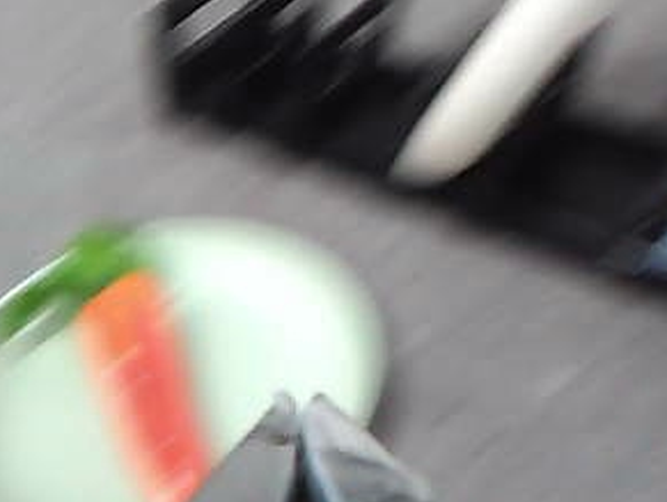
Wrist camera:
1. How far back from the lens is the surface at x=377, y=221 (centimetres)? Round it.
59
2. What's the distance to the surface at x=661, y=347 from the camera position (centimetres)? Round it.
51
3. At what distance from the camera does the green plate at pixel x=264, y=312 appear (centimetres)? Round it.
53
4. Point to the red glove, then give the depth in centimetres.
No red glove in view
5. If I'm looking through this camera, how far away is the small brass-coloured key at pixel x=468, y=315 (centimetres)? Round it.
Small brass-coloured key not visible
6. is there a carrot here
Yes
